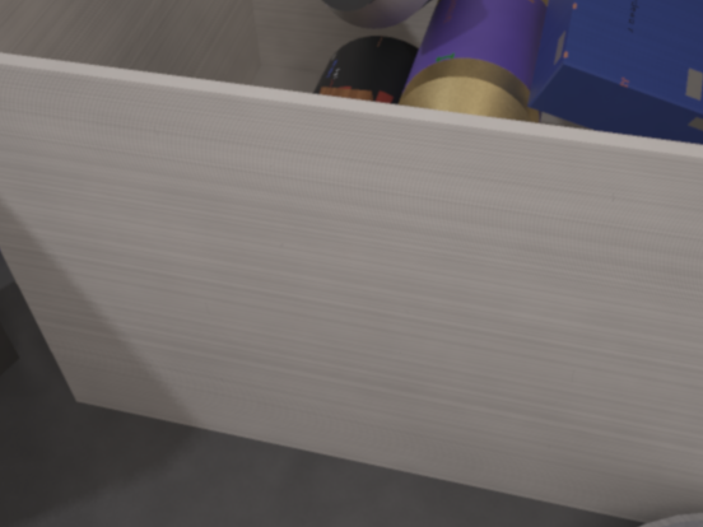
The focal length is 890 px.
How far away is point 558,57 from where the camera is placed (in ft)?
1.154

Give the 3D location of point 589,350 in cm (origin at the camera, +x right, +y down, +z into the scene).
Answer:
(8.8, 3.2, 32.7)

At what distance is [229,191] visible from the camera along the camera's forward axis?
312mm

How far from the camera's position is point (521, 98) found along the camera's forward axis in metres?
0.373

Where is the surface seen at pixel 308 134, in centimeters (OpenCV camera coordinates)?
(-1.4, -4.1, 28.2)

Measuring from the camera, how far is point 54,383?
474 mm

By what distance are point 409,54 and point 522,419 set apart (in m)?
0.194

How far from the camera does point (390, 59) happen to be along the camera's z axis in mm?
445

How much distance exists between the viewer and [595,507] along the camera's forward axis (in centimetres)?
41.1

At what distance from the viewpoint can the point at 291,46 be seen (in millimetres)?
629

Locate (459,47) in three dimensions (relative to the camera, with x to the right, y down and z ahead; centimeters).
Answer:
(4.7, -9.3, 38.5)

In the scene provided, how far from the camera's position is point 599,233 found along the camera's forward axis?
0.282 metres

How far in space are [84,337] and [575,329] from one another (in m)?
0.226

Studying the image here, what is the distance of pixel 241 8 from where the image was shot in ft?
1.941
